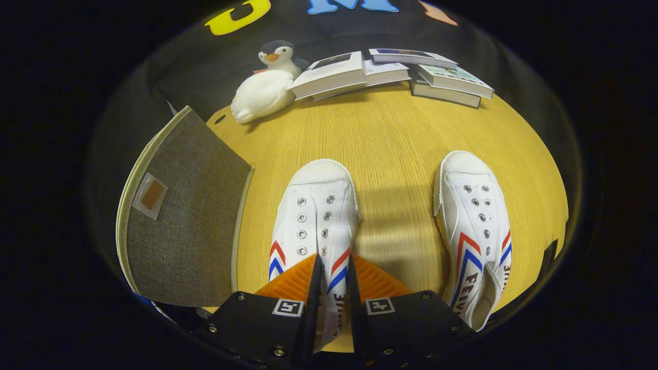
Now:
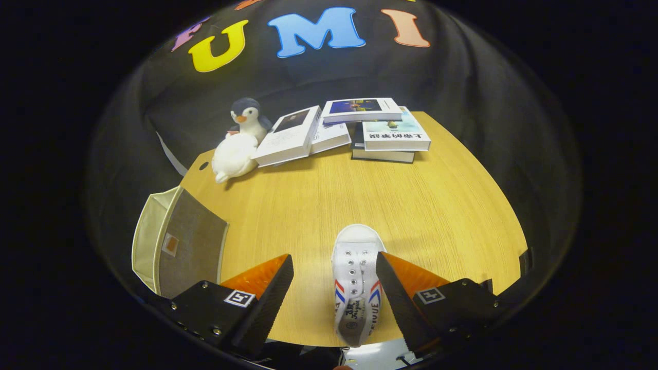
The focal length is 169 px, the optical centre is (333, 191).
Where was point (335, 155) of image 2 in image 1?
[391, 91]
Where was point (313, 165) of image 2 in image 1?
[368, 98]
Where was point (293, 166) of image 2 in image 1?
[341, 100]
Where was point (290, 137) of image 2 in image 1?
[338, 67]
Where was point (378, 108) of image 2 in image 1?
[430, 56]
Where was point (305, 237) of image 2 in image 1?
[379, 174]
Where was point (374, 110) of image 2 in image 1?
[427, 56]
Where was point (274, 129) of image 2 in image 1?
[312, 68]
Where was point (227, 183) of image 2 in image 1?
[251, 125]
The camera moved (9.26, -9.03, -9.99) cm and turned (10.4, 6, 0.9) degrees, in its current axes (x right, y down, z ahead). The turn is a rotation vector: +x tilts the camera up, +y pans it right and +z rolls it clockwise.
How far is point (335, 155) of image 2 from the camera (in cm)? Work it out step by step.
In image 1: (391, 91)
Lens distortion: too large to triangulate
Depth ≈ 45.4 cm
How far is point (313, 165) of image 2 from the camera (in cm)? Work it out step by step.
In image 1: (368, 98)
Lens distortion: too large to triangulate
Depth ≈ 44.4 cm
